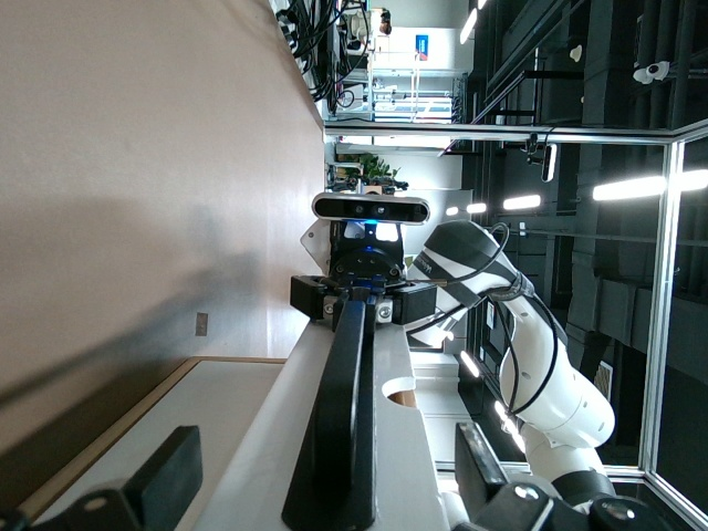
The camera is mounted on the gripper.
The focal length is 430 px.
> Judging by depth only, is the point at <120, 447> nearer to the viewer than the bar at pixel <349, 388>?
nope
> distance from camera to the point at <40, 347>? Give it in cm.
about 22.3 cm
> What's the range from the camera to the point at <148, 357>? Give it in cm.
about 33.3 cm
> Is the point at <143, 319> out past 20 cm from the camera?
yep
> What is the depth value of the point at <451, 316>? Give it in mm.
about 611 mm
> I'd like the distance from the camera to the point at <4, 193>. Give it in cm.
about 19.9 cm
